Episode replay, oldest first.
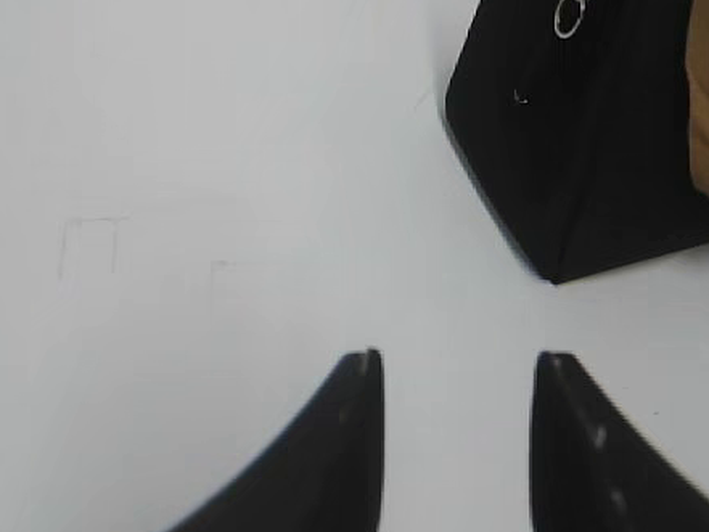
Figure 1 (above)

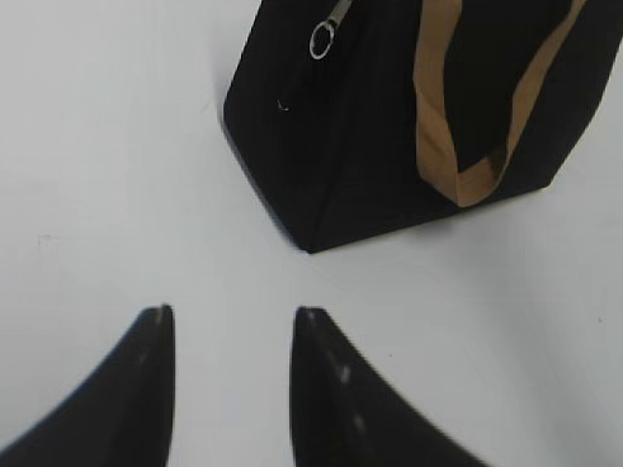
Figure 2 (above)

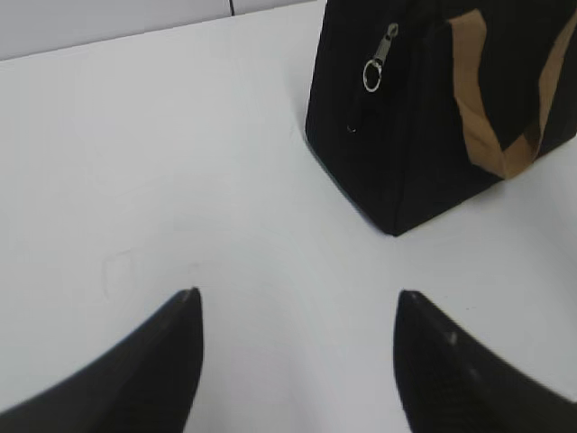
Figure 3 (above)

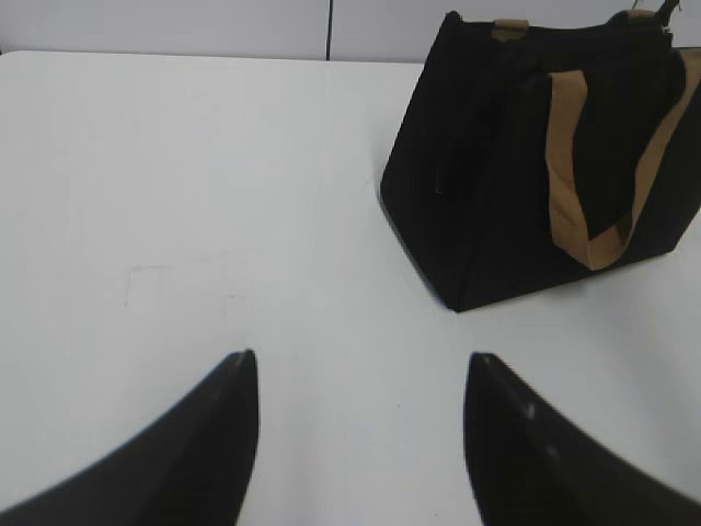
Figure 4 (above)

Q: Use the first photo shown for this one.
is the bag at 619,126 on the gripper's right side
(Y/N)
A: Y.
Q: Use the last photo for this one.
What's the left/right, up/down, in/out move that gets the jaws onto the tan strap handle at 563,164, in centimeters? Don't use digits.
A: Right: thirteen centimetres, up: zero centimetres and forward: twenty-four centimetres.
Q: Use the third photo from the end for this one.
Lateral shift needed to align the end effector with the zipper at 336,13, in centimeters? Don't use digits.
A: Right: six centimetres.
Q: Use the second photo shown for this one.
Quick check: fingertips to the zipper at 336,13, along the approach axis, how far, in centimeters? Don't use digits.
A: Twenty-five centimetres.
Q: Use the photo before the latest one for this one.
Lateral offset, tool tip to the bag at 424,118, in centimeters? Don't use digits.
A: Right: eight centimetres.
